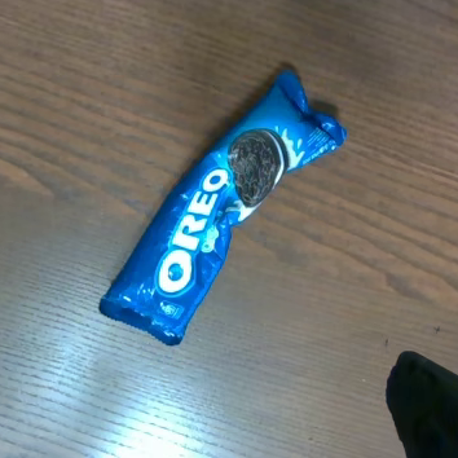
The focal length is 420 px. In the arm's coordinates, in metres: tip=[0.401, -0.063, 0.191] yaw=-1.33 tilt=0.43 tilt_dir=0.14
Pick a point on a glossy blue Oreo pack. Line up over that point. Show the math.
Glossy blue Oreo pack: at (216, 212)
Where the gripper would land: (173, 270)
Gap right in the image ≈ 0.027 m
Gap up in the image ≈ 0.038 m
Image right, in the arm's axes = (cos(yaw), sin(yaw)) = (cos(-1.33), sin(-1.33)) = (0.238, -0.971)
Image up, in the arm's axes = (-sin(yaw), cos(yaw)) = (0.971, 0.238)
Move = gap right × image right + gap up × image up = 0.027 × (0.238, -0.971) + 0.038 × (0.971, 0.238) = (0.043, -0.017) m
New position = tip + move = (0.401, -0.063) + (0.043, -0.017) = (0.444, -0.080) m
Distance to move = √(0.043² + (-0.017)²) = 0.046 m
Already lined up (within 0.02 m)? 0.046 ≥ 0.02, so no
